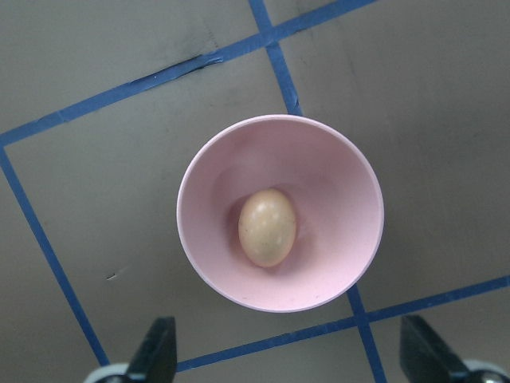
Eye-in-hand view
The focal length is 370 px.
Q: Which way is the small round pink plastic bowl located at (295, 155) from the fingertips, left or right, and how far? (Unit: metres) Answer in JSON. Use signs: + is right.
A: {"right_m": 0.016}
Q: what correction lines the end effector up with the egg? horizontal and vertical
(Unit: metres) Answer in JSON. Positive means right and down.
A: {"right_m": -0.005, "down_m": -0.022}
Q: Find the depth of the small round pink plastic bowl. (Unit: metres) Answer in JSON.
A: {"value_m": 0.274}
